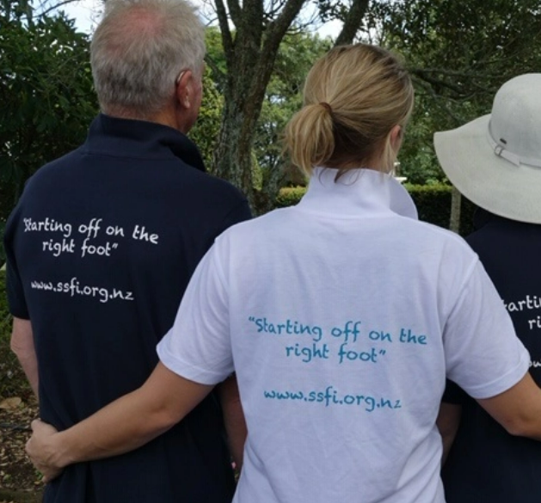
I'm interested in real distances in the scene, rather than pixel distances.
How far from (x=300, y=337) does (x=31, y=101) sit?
374 cm

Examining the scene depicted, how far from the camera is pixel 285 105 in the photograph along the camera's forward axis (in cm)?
2442

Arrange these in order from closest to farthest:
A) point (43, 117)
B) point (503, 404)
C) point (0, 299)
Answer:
1. point (503, 404)
2. point (43, 117)
3. point (0, 299)

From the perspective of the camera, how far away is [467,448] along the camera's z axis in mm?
1752

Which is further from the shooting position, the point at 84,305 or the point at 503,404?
the point at 84,305

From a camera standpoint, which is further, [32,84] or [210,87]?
[210,87]

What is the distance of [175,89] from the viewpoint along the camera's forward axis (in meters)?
1.83

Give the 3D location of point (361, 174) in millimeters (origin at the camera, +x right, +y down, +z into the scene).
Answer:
(179, -152, 1556)

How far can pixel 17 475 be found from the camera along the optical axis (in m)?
4.27

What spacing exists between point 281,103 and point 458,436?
76.2 ft

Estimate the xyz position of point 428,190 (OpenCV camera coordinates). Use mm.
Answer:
(3682, -1421, 18406)

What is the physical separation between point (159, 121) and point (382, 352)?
2.57ft

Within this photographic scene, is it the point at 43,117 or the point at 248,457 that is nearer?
the point at 248,457

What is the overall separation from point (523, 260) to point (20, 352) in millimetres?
1309

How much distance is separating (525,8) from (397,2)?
0.87 m

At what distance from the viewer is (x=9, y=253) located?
81.4 inches

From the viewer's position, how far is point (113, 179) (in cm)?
185

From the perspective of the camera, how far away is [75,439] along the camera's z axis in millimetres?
1809

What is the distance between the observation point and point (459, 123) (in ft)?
16.9

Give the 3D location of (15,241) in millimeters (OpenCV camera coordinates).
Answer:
(-648, -26, 2006)

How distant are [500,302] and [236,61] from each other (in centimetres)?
363

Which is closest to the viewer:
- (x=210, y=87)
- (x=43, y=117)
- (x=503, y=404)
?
(x=503, y=404)

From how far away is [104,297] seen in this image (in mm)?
1809
